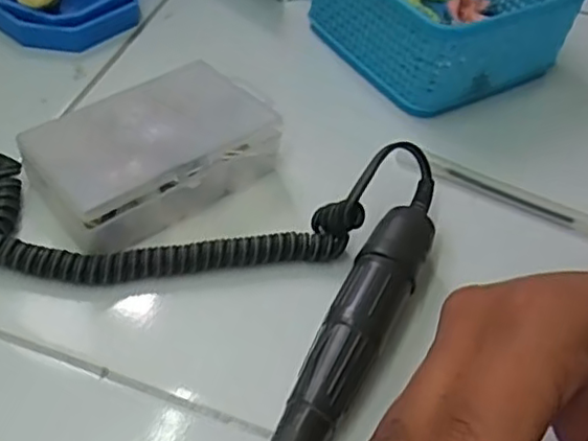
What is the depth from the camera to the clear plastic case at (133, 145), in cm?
33.9
